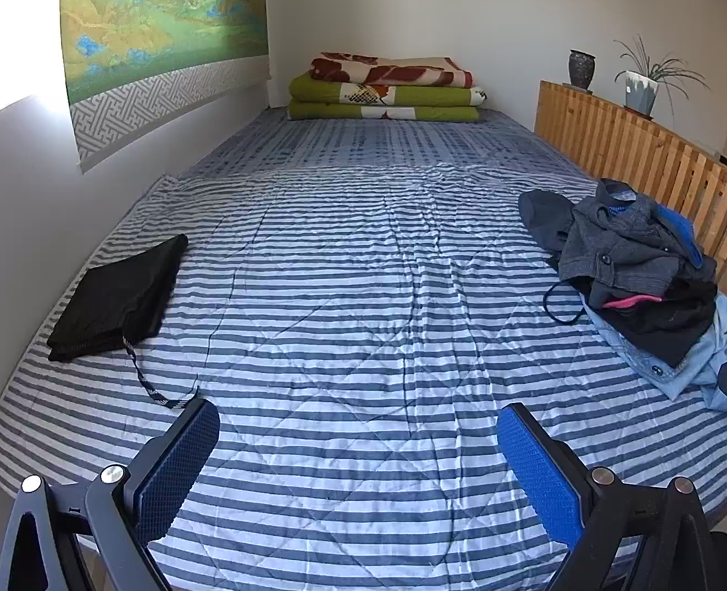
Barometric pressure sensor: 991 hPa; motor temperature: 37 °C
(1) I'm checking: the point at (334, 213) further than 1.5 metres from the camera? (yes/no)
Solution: No.
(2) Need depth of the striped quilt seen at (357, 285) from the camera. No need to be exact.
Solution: 0.50 metres.
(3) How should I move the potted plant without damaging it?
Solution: Hold it by the pot and keep it upright, without pulling on the thin leaves.
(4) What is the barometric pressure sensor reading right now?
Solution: 991 hPa
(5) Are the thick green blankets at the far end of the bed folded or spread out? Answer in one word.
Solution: Folded
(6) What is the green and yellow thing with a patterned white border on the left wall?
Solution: A hanging scroll painting
